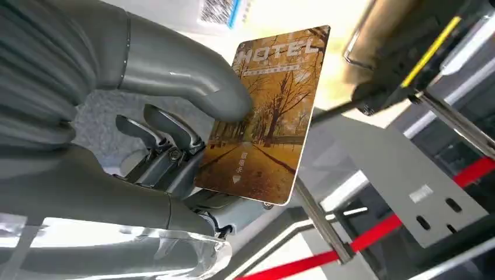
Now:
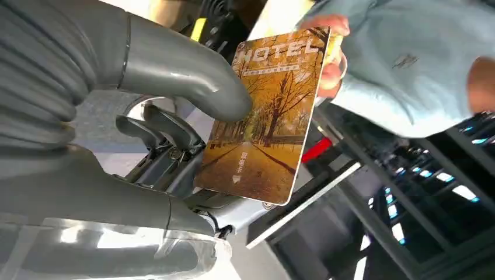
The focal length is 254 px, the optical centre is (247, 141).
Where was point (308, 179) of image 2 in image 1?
[480, 216]
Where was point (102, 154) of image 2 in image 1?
hidden
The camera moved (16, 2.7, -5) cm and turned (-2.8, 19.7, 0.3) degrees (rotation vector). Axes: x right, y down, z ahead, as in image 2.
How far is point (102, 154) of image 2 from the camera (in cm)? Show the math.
Match in image 1: hidden, so can't triangulate
Depth ≈ 179.2 cm
